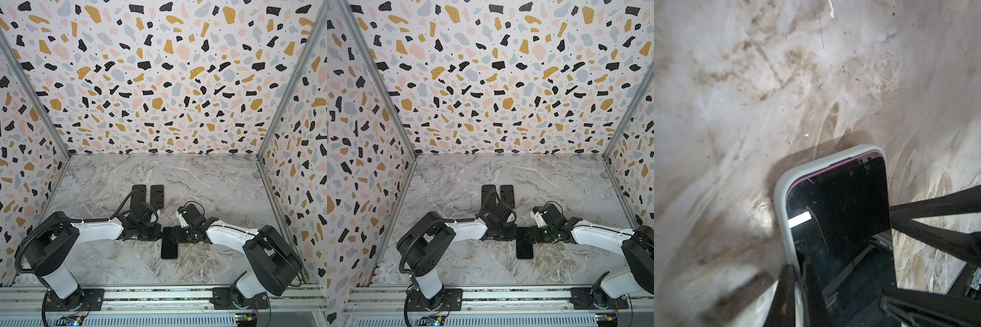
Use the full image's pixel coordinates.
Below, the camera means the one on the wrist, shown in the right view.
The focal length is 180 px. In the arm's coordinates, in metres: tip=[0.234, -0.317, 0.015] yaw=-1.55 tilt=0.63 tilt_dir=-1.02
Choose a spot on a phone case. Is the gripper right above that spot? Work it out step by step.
Phone case: at (782, 198)
Going straight down, the gripper lands at: (788, 266)
Error right in the image ≈ -0.008 m
Error up in the image ≈ 0.040 m
Image right, in the arm's axes = (cos(yaw), sin(yaw)) = (cos(-1.55), sin(-1.55)) = (0.021, -1.000)
Image up, in the arm's axes = (-sin(yaw), cos(yaw)) = (1.000, 0.021)
Move = error right × image right + error up × image up = -0.008 × (0.021, -1.000) + 0.040 × (1.000, 0.021) = (0.040, 0.009) m
Goal = tip + move = (0.234, -0.317) + (0.040, 0.009) = (0.274, -0.308) m
Length of the move = √(0.040² + 0.009²) = 0.041 m
Lined up (within 0.02 m)? 0.041 ≥ 0.02, so no
